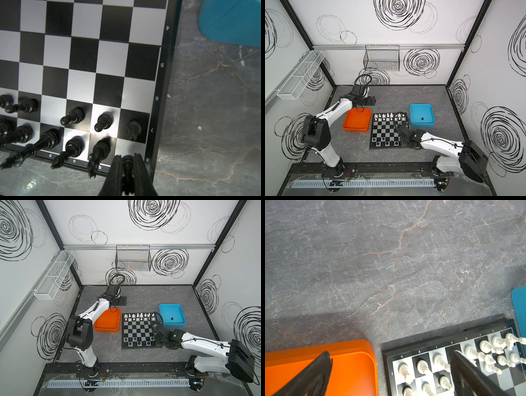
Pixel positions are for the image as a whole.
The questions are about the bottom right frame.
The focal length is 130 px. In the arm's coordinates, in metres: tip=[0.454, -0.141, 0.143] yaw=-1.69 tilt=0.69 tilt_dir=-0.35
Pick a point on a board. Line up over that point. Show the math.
Board: at (513, 382)
Where the gripper would land: (375, 331)
Error right in the image ≈ 0.261 m
Error up in the image ≈ -0.090 m
Image right, in the arm's axes = (cos(yaw), sin(yaw)) = (cos(-1.69), sin(-1.69)) = (-0.119, -0.993)
Image up, in the arm's axes = (-sin(yaw), cos(yaw)) = (0.993, -0.119)
Move = error right × image right + error up × image up = 0.261 × (-0.119, -0.993) + (-0.090) × (0.993, -0.119) = (-0.120, -0.248) m
Goal = tip + move = (0.454, -0.141) + (-0.120, -0.248) = (0.334, -0.389) m
Length of the move = √((-0.120)² + (-0.248)²) = 0.276 m
Lined up before the move (within 0.02 m)? 0.276 ≥ 0.02, so no
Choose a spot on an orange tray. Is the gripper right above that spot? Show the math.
Orange tray: at (353, 366)
Where the gripper would land: (375, 331)
Error right in the image ≈ -0.033 m
Error up in the image ≈ -0.047 m
Image right, in the arm's axes = (cos(yaw), sin(yaw)) = (cos(-1.69), sin(-1.69)) = (-0.119, -0.993)
Image up, in the arm's axes = (-sin(yaw), cos(yaw)) = (0.993, -0.119)
Move = error right × image right + error up × image up = -0.033 × (-0.119, -0.993) + (-0.047) × (0.993, -0.119) = (-0.043, 0.038) m
Goal = tip + move = (0.454, -0.141) + (-0.043, 0.038) = (0.411, -0.103) m
Length of the move = √((-0.043)² + 0.038²) = 0.057 m
Lined up (within 0.02 m)? 0.057 ≥ 0.02, so no
